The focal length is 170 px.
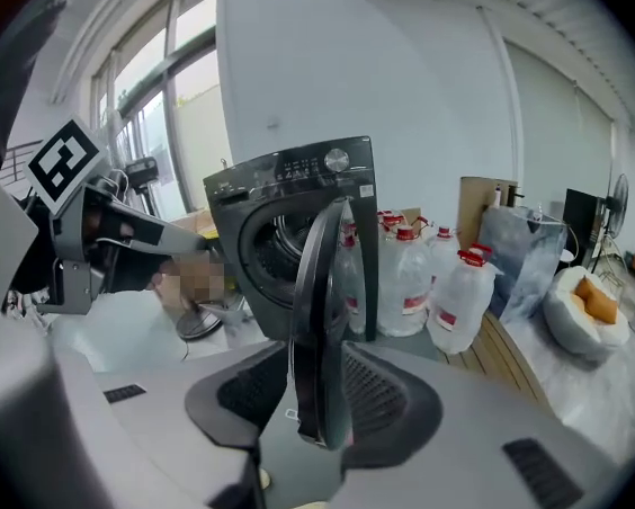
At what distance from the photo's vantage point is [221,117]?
133.3 centimetres

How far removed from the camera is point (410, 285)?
65.8 cm

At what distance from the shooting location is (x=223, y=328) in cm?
104.9

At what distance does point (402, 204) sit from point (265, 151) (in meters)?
1.145

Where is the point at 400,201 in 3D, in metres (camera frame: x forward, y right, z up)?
(1.208, 0.638, 0.413)

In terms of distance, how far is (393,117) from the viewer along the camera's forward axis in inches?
37.67

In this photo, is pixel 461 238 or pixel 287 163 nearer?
pixel 287 163

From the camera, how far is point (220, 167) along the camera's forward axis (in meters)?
1.570

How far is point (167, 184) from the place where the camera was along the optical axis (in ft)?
5.607

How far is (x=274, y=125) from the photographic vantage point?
3.557ft

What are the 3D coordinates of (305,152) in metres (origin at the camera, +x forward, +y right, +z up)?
(0.462, -0.034, 0.304)

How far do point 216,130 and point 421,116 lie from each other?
189.6 centimetres

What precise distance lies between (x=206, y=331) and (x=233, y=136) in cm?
149.5

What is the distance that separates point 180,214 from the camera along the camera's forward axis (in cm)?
189.5

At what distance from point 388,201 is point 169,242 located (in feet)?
4.439

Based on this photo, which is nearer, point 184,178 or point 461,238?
point 461,238

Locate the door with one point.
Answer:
(320,305)

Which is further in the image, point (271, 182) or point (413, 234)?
point (413, 234)
